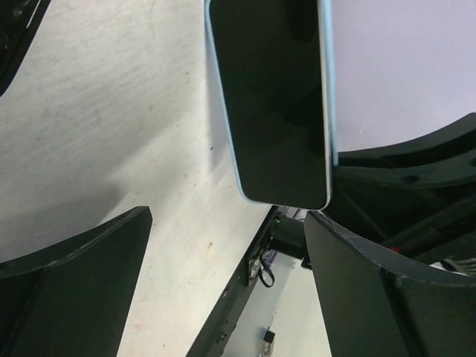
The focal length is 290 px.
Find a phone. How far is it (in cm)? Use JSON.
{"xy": [270, 46], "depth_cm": 17.4}
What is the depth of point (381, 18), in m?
0.506
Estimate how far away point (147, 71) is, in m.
0.152
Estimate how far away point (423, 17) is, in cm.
48.1
